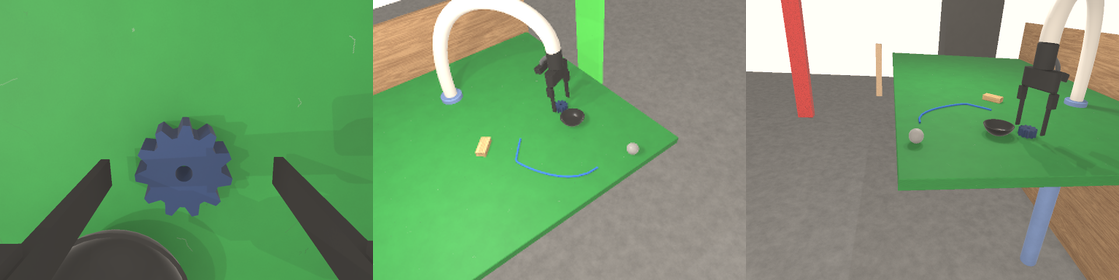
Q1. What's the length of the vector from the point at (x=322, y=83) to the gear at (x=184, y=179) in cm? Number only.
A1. 9.9

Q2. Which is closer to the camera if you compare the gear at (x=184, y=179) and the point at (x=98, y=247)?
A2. gear at (x=184, y=179)

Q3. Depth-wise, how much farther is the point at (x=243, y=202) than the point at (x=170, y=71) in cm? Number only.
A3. 2.5

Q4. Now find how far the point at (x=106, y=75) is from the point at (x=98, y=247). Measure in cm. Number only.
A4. 11.4

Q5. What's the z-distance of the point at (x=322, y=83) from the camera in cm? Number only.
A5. 16.3

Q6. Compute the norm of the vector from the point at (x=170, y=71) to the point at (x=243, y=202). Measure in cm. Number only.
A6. 9.7

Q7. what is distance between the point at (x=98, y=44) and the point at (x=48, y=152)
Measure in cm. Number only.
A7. 7.3

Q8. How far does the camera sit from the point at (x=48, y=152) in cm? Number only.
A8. 17.1

